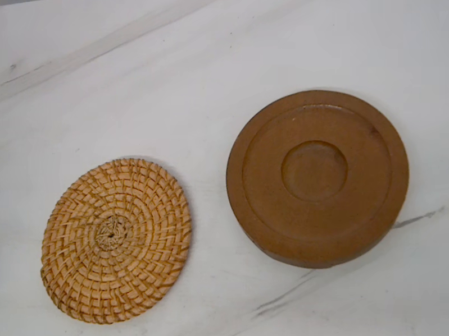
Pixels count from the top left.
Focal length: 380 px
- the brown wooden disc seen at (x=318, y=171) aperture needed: 11 cm.
